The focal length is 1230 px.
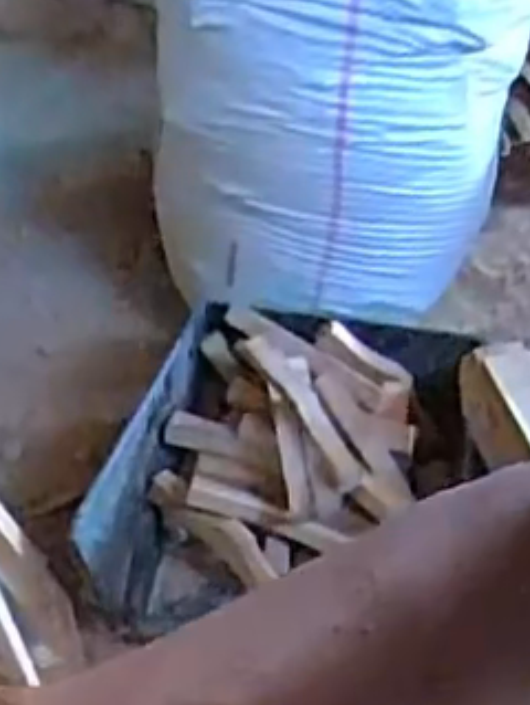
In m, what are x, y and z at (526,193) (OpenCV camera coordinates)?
(0.397, -0.241, 1.889)

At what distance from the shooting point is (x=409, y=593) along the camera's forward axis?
41.8 centimetres

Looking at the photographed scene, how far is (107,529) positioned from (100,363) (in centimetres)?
61.3

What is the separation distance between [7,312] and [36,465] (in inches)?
11.96

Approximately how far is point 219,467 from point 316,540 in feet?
0.454

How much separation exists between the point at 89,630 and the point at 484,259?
2.615ft

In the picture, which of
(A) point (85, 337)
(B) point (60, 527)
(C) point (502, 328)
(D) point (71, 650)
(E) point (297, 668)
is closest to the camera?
(E) point (297, 668)

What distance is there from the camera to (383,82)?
1360 millimetres

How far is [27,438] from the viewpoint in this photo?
1.712 metres

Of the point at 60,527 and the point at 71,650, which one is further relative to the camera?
the point at 60,527

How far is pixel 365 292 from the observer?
1.629 metres

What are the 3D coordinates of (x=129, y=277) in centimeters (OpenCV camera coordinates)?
(-22.1, -12.2, 200.7)

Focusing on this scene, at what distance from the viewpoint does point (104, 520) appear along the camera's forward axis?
1351 mm

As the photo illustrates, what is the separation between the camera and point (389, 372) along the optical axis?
1.455m

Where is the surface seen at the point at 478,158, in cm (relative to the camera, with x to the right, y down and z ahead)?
(26.3, -23.9, 153.4)

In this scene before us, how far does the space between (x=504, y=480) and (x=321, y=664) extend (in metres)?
0.119

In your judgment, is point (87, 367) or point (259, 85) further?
point (87, 367)

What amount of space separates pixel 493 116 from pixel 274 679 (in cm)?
120.6

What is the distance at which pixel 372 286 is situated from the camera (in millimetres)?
1628

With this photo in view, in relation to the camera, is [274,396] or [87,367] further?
[87,367]

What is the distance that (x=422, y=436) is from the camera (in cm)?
145.9

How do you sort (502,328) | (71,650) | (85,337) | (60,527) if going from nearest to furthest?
(71,650), (60,527), (502,328), (85,337)

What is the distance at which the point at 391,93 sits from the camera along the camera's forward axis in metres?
1.380
